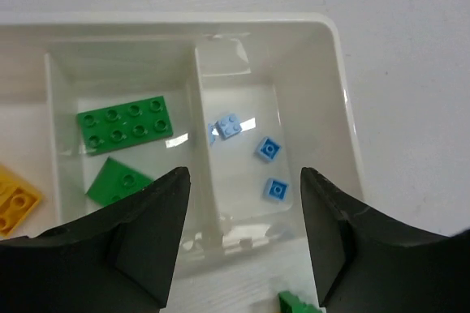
State the distance between the gripper fingertips and the yellow brick at (15, 199).
About 16.7cm from the yellow brick at (15, 199).

Verify: TCP axis passes within 2.9cm of the white tray at (341, 79). (yes/no)
no

What is the depth gap between the gripper fingertips and the white tray at (341, 79), along the approach direction only?
The white tray at (341, 79) is 7.5cm ahead.

